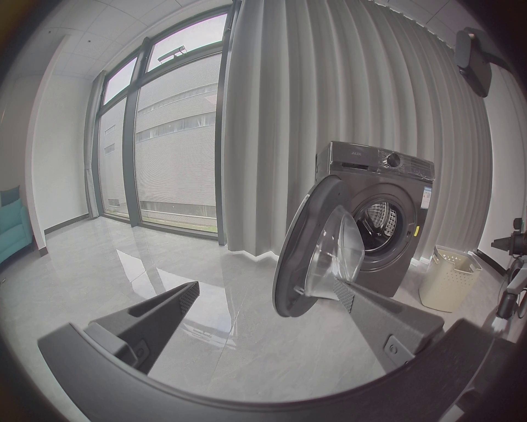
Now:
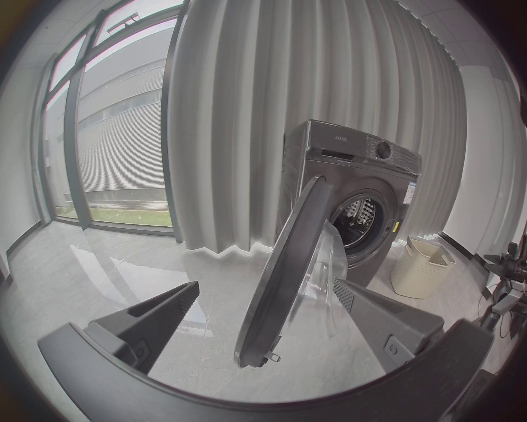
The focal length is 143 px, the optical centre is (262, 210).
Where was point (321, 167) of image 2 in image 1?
[342, 176]
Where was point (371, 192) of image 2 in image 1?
[388, 196]
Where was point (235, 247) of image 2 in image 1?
[271, 252]
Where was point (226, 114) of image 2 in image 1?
[268, 139]
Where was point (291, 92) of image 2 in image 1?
[320, 120]
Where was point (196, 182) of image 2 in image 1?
[243, 193]
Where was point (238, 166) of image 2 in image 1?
[278, 181]
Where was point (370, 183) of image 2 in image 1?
[386, 189]
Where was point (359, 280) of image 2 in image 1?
[385, 286]
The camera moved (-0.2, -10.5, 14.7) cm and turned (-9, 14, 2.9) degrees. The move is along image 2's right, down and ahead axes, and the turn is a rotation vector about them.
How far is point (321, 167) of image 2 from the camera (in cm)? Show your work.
Same point in image 1: (342, 176)
Lens distortion: too large to triangulate
Depth by eye ≈ 42.4 cm
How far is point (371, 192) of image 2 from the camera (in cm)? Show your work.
Same point in image 1: (388, 196)
Lens distortion: too large to triangulate
Depth by eye ≈ 46.9 cm
